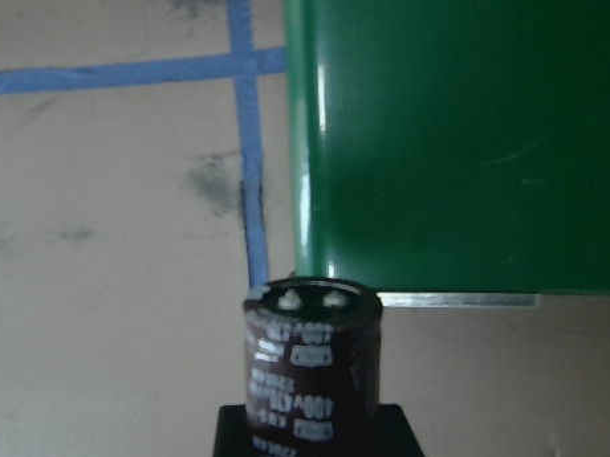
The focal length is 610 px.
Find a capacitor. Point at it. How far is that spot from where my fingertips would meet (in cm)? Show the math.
Where the fingertips would meet: pixel (308, 443), depth: about 16.0 cm
Capacitor: pixel (312, 327), depth: about 12.0 cm
Ahead = object depth - fingertip depth = 12.0 - 16.0 = -4.0 cm
Right of the fingertips: about -0.2 cm
Down from the fingertips: about -3.7 cm
Straight-line distance = sqrt(ahead^2 + right^2 + down^2) = sqrt((-4.0)^2 + (-0.2)^2 + (-3.7)^2) = 5.5 cm
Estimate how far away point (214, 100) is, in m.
0.273
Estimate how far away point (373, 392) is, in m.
0.131
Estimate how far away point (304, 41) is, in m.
0.206
